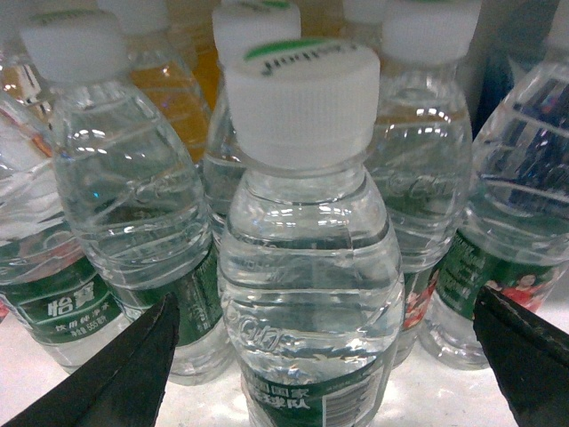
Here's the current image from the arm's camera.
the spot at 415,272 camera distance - 0.176 m
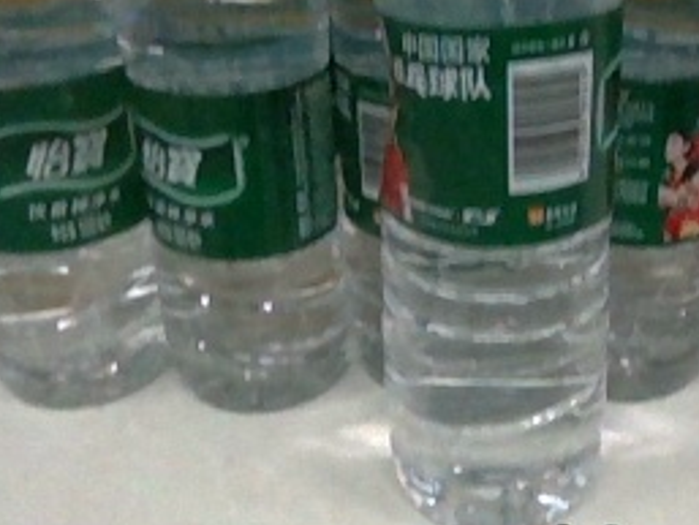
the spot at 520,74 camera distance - 0.243 m
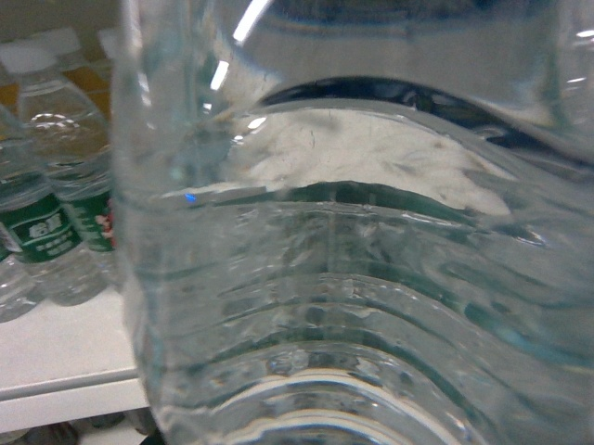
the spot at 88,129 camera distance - 0.277 m
